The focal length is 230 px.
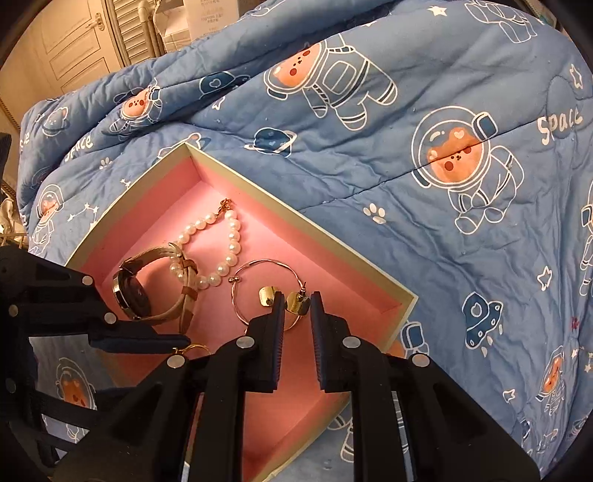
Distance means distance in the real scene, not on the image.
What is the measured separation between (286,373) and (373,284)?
0.262 ft

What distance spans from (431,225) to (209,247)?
0.588 feet

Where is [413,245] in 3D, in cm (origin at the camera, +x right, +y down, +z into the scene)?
(9.6, 0.5, 16.9)

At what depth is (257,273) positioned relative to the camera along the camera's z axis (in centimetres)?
16.0

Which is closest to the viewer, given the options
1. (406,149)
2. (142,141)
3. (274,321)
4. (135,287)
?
(274,321)

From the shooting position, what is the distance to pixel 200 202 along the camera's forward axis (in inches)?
7.39

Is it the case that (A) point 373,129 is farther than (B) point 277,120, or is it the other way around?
(B) point 277,120

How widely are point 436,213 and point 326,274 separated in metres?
0.104

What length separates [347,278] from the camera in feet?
0.474

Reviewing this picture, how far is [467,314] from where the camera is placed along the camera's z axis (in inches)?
5.56

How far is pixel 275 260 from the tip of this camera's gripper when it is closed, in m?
0.044

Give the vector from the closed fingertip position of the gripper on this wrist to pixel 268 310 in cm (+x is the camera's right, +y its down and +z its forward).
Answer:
(-2.0, 1.2, 1.9)

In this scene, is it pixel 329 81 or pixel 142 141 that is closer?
pixel 329 81

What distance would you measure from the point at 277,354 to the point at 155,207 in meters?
0.165

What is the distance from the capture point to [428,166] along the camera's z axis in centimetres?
15.0

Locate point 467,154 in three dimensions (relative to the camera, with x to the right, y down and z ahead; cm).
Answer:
(13.0, -6.4, 12.7)

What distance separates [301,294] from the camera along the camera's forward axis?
15.1 cm

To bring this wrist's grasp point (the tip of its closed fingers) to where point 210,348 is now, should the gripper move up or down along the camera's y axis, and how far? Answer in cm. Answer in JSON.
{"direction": "down", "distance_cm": 3.8}

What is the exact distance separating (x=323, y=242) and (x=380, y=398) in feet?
0.298

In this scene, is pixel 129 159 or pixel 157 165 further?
pixel 129 159

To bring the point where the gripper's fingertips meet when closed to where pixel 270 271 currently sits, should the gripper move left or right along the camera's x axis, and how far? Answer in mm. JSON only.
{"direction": "left", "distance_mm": 19}

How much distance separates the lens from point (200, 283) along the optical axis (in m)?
0.151

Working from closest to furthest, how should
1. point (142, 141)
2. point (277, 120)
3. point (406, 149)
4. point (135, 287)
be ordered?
point (135, 287)
point (406, 149)
point (277, 120)
point (142, 141)

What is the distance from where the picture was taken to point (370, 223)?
17.7 centimetres

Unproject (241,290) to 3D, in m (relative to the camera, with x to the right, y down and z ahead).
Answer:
(-0.039, 0.036, 0.154)

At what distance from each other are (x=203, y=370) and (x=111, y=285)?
15.4 cm

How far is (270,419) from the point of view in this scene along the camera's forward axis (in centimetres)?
11.4
